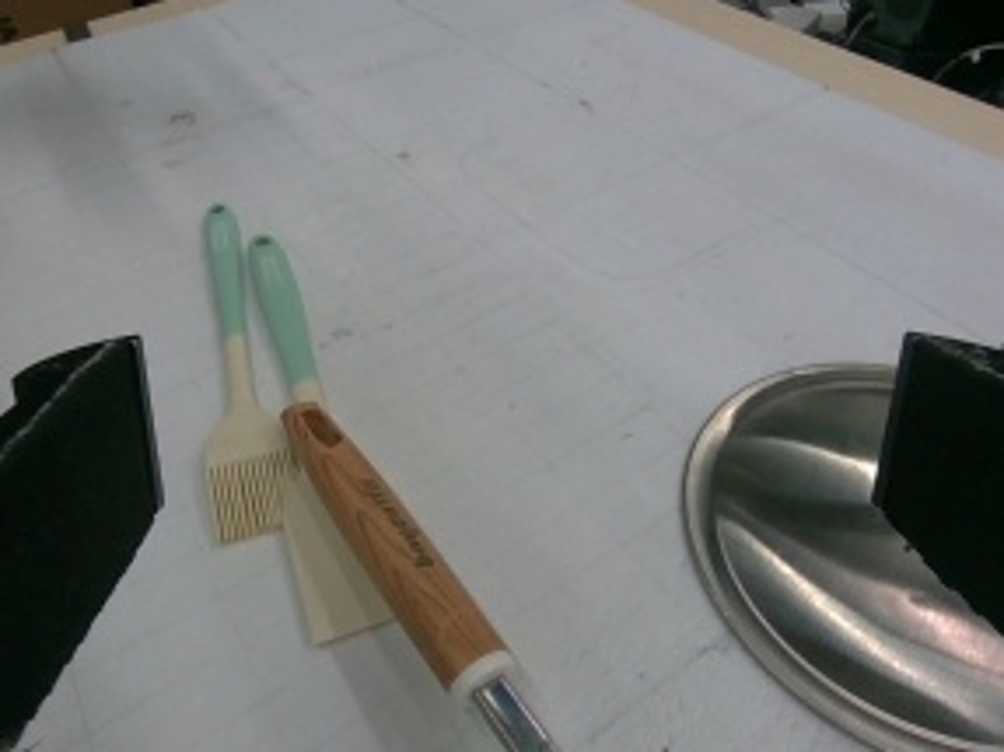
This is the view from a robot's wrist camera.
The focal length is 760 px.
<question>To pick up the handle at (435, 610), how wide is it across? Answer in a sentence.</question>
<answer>The handle at (435, 610) measures 1.8 cm across.</answer>
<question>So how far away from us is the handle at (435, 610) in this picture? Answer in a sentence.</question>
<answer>The z-distance from the camera to the handle at (435, 610) is 20.8 cm.</answer>
